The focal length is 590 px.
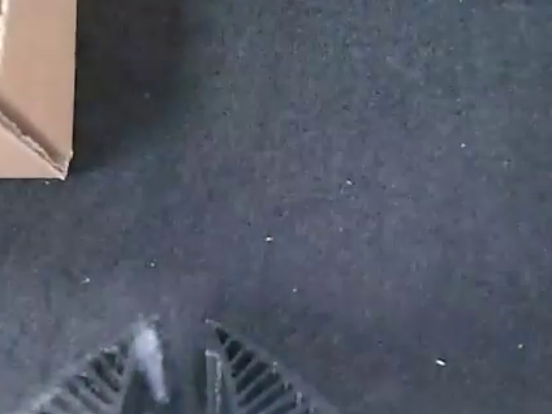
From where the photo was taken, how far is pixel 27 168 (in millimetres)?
131

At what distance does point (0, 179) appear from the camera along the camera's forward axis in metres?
0.140

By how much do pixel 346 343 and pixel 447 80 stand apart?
0.068 m

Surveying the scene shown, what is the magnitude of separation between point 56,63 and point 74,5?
0.078 ft

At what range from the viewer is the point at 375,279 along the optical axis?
141 mm

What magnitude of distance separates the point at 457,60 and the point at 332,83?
0.100 feet

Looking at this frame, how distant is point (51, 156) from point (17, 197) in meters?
0.019

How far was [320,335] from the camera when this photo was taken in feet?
0.453

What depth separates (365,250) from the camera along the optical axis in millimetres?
142

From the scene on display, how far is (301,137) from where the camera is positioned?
0.478 ft

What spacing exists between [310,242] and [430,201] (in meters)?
0.030

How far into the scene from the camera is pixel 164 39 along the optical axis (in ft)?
0.486

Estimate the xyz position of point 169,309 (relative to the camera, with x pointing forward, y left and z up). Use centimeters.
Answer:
(13.7, 2.5, -2.4)

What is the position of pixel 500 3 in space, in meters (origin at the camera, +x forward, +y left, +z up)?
(0.154, -0.054, 0.050)

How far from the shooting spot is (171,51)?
14.8cm

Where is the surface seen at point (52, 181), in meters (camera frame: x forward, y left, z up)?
(0.140, 0.054, 0.006)

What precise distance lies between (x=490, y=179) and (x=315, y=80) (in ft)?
0.156

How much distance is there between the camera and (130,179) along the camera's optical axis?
0.464ft
